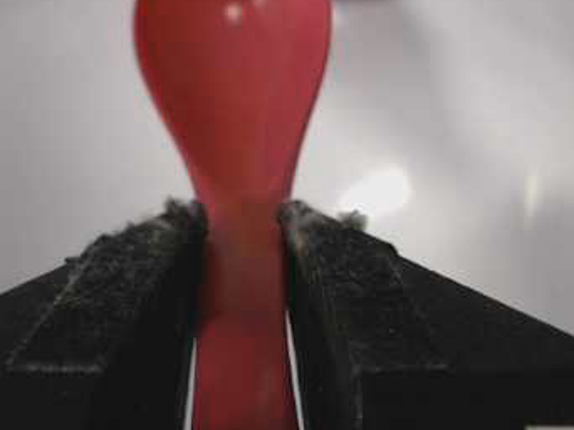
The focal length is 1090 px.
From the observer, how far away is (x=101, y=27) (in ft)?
0.824

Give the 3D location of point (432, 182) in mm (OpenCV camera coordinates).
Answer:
(32, -7, 241)

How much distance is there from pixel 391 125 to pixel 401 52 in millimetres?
16

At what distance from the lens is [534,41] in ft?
0.706

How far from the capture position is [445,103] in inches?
9.37

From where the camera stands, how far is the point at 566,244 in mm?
215

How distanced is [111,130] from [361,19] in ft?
0.204

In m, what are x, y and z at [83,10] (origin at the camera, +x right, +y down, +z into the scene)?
(-0.047, -0.047, 0.251)

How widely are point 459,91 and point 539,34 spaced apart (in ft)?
0.089

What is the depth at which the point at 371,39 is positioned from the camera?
242 millimetres

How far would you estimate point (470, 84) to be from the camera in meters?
0.233

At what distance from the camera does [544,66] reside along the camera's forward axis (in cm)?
21.6

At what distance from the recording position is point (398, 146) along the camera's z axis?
245mm

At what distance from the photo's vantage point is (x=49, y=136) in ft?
0.804

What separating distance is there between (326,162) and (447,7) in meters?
0.045

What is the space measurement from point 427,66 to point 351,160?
27mm

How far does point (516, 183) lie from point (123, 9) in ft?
0.320

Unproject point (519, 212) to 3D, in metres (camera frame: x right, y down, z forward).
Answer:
(0.048, -0.001, 0.228)
